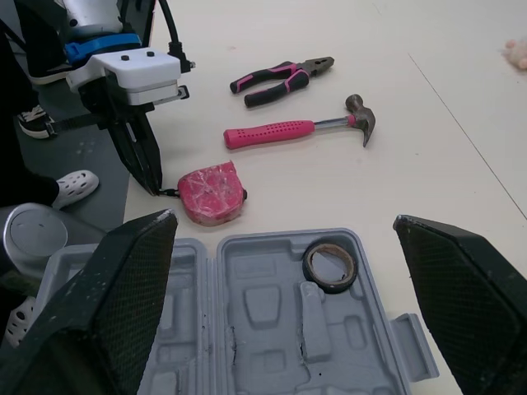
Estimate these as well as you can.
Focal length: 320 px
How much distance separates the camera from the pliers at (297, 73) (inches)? ~16.2 in
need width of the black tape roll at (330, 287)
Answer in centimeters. ~4.4 cm
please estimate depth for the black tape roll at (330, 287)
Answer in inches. ~9.8 in
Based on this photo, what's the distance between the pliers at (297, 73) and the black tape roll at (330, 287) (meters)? ~0.282 m
